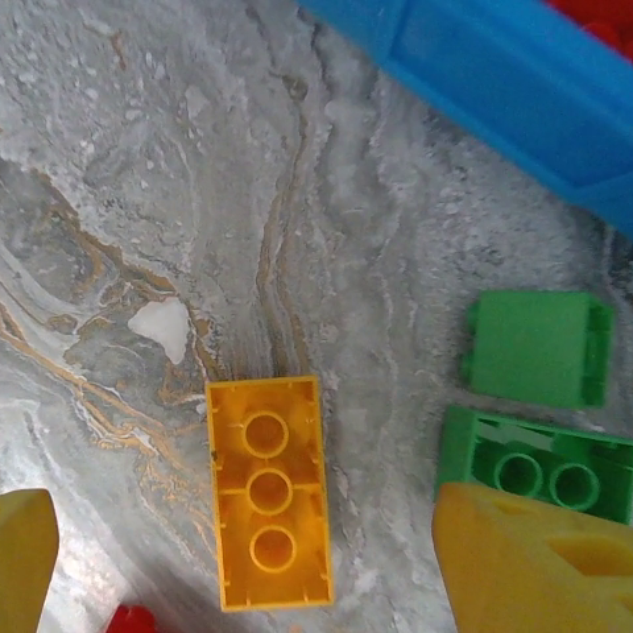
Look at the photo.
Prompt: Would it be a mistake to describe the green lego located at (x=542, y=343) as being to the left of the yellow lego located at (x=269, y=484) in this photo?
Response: Yes

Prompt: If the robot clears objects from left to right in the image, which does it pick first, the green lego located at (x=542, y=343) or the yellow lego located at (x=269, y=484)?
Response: The yellow lego

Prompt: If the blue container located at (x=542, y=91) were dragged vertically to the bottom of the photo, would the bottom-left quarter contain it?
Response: No

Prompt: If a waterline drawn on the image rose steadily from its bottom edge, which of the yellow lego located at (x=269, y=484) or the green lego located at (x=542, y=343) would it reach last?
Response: The green lego

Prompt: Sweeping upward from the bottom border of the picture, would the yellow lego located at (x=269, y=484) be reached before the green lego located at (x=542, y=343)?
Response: Yes

